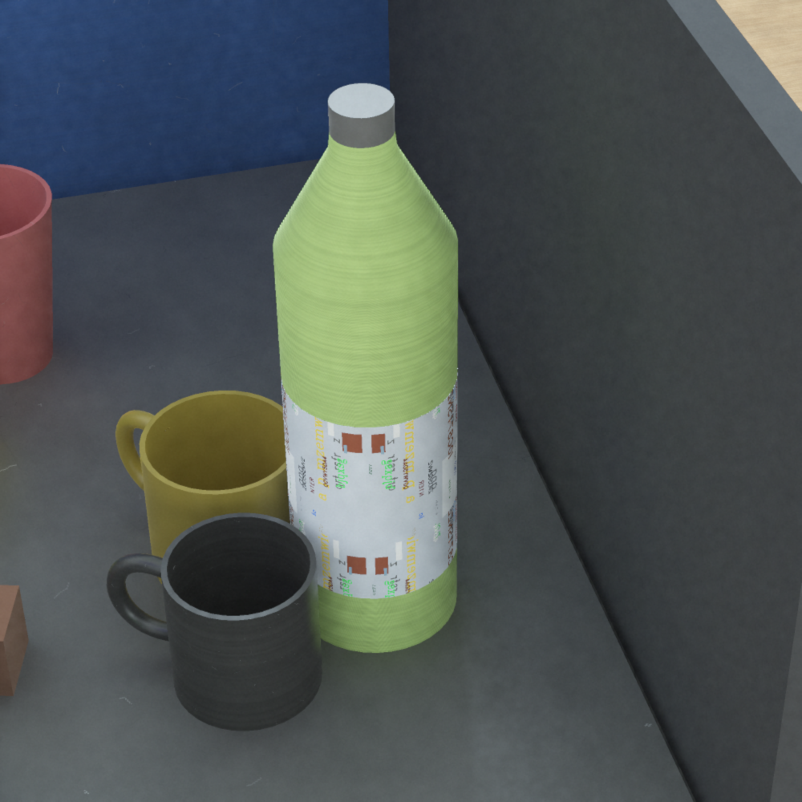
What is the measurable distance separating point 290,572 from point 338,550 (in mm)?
35

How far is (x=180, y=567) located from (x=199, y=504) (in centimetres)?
3.7

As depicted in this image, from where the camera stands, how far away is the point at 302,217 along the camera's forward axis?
38.97 inches

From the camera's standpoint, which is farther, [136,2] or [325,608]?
[136,2]

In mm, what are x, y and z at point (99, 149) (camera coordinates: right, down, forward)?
(-207, -172, 1465)

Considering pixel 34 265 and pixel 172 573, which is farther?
pixel 34 265

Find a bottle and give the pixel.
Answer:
[371, 382]

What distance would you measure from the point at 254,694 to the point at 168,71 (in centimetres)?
53.0

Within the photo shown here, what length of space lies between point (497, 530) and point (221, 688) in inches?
8.18

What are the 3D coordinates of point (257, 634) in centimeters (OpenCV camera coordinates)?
(-7.0, 11.4, 104.5)

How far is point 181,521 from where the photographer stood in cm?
112.0

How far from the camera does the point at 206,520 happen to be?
1.092 metres

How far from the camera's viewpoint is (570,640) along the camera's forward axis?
1.133 meters

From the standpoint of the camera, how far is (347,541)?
108.0cm

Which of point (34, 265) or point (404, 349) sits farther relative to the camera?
point (34, 265)

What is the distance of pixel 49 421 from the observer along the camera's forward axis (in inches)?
50.41

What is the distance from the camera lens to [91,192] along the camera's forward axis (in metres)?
1.485

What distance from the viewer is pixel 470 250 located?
4.391 ft
